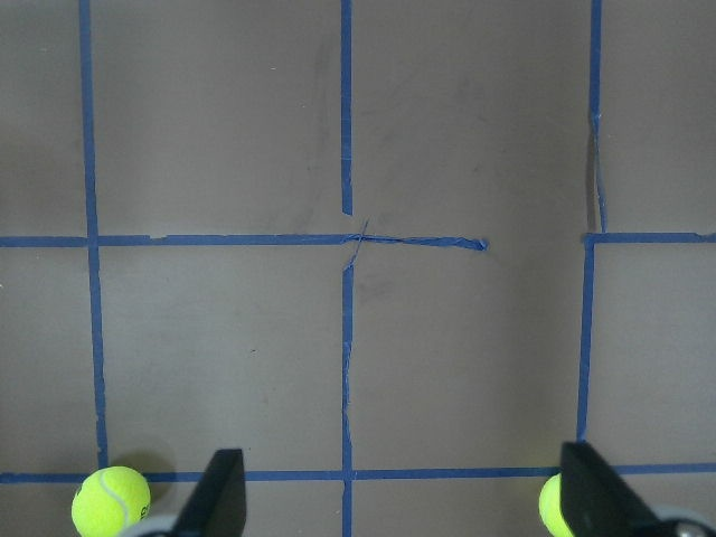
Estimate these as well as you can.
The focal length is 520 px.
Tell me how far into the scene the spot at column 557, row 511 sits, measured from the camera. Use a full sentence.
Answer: The spot at column 557, row 511 has a depth from the camera of 499 millimeters.
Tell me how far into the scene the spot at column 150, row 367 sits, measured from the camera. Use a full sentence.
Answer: The spot at column 150, row 367 has a depth from the camera of 514 millimeters.
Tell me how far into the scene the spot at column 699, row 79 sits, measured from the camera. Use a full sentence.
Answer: The spot at column 699, row 79 has a depth from the camera of 496 millimeters.
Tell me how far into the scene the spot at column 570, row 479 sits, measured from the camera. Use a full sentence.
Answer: The spot at column 570, row 479 has a depth from the camera of 139 millimeters.
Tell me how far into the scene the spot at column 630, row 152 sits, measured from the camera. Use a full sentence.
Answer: The spot at column 630, row 152 has a depth from the camera of 502 millimeters.
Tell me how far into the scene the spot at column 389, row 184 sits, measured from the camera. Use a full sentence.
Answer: The spot at column 389, row 184 has a depth from the camera of 500 millimeters.
